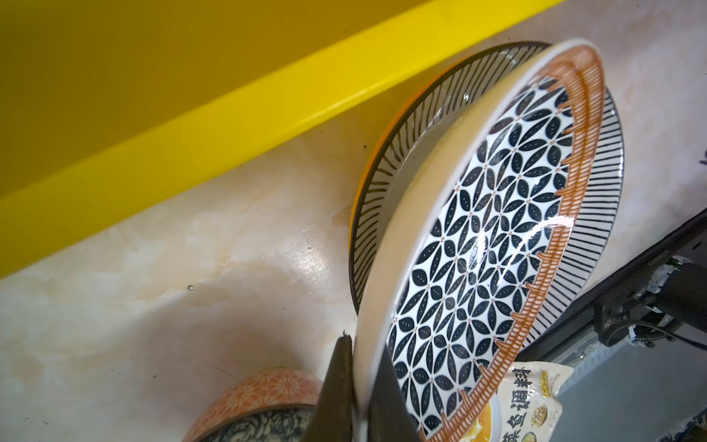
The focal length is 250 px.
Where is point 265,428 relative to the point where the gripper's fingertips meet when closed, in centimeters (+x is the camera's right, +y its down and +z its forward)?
(-4.4, 4.8, 2.7)

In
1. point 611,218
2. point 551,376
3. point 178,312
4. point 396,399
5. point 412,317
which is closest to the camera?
point 396,399

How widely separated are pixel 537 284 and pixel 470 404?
95 mm

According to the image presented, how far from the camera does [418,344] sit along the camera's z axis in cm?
14.8

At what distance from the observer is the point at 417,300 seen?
0.450 feet

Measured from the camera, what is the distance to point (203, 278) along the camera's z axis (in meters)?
0.157

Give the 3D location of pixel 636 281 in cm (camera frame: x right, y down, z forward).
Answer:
(32.9, 7.7, 29.2)

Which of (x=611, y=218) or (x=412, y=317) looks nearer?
(x=412, y=317)

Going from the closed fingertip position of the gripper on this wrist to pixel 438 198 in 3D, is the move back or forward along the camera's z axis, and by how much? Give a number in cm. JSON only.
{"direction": "back", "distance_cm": 3.3}

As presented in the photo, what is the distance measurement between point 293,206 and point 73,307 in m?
0.133

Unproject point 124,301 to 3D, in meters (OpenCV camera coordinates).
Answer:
(-0.138, 0.050, 0.147)

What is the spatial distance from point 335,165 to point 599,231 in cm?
20.0

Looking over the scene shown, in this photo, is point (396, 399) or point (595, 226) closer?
point (396, 399)

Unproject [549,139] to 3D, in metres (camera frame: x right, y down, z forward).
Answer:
(0.112, -0.039, 0.144)

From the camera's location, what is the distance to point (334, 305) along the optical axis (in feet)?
0.632

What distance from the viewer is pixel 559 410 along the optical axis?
10.73 inches

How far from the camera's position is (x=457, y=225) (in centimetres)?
14.0

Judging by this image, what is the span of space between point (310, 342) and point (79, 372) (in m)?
0.140

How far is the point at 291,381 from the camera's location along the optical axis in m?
0.148

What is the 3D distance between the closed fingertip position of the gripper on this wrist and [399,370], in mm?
59

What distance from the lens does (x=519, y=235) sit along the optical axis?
0.575ft

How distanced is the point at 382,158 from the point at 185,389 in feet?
0.668

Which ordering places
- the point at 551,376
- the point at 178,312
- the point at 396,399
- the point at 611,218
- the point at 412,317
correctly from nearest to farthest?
1. the point at 396,399
2. the point at 412,317
3. the point at 178,312
4. the point at 611,218
5. the point at 551,376

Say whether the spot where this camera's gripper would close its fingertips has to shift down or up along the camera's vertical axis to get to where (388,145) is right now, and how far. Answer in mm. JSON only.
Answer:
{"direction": "up", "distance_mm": 80}

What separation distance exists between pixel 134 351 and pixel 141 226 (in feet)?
0.264

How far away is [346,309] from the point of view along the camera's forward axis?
7.76 inches

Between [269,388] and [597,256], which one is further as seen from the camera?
[597,256]
